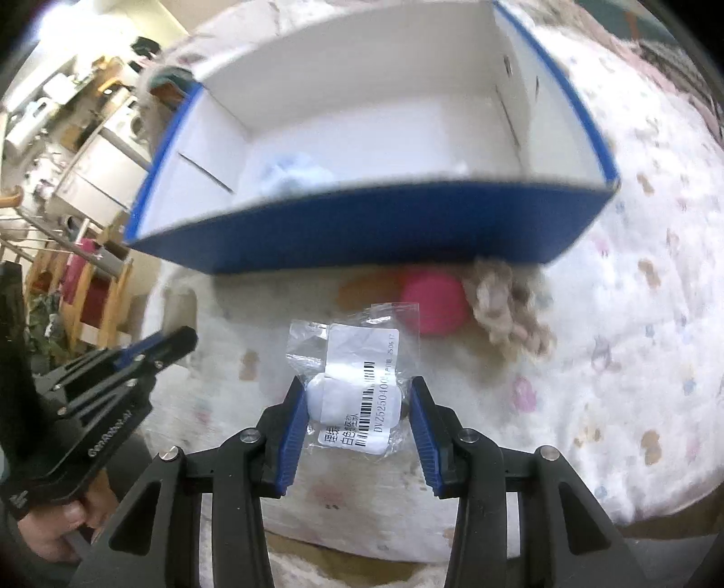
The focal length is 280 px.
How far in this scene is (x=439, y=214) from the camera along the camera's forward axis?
111 mm

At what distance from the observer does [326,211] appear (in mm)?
116

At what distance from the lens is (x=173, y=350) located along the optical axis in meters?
0.13

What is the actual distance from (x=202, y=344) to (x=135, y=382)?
0.507ft

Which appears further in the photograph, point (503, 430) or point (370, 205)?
point (503, 430)

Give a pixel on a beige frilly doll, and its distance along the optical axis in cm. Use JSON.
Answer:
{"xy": [507, 312], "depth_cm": 14.0}

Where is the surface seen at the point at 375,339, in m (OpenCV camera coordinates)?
(0.006, 0.010, 0.109)

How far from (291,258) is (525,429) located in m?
0.19

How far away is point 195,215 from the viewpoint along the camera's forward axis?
0.22 meters

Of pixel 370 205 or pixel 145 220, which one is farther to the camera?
pixel 145 220

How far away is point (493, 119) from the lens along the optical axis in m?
0.19

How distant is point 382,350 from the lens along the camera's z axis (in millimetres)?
108

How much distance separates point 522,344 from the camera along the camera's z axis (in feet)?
0.47

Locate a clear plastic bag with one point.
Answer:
(358,367)

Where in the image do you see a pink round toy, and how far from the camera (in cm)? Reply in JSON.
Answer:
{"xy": [432, 301], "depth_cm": 16.3}

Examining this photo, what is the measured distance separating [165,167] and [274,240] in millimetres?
147

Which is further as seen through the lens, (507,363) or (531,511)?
(507,363)

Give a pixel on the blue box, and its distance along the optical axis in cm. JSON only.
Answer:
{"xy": [362, 226], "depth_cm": 13.1}

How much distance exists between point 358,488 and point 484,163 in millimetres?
260

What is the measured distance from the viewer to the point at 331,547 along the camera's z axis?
0.15m

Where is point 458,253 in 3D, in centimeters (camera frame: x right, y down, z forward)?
(6.0, -3.7, 16.0)
